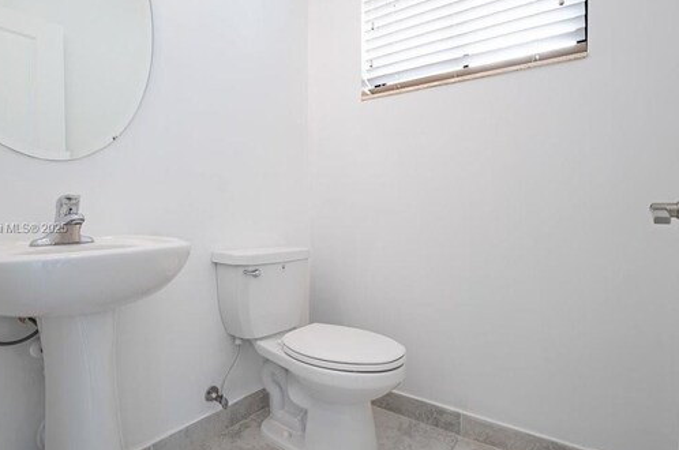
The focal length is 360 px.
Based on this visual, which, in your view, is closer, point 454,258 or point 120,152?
point 120,152

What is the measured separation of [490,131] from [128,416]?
156cm

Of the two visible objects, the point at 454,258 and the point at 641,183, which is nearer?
the point at 641,183

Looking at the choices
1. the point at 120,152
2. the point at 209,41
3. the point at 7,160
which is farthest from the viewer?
the point at 209,41

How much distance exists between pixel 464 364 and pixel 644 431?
1.77 feet

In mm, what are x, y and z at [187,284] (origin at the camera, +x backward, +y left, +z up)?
(-1290, 549, -213)

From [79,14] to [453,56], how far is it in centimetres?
127

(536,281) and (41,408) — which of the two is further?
(536,281)

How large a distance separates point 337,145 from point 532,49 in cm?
85

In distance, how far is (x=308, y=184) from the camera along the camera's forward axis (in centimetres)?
183

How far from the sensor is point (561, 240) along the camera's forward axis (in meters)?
1.25

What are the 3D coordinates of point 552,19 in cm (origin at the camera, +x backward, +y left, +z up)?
(-127, -72, 70)

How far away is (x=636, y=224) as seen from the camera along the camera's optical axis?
3.72ft

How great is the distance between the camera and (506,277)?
1.34 m

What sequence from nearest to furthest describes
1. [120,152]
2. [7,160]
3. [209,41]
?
[7,160] < [120,152] < [209,41]

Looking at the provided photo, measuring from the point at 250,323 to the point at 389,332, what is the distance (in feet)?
2.03

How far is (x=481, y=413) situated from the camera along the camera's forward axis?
54.7 inches

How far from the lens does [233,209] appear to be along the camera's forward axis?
1446 millimetres

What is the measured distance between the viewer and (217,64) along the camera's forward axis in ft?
4.56

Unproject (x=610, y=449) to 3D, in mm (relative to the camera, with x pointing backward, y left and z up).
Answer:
(-1179, -863, -717)

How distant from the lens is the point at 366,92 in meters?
1.66

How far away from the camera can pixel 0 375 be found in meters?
0.89

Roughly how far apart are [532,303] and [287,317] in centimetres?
91
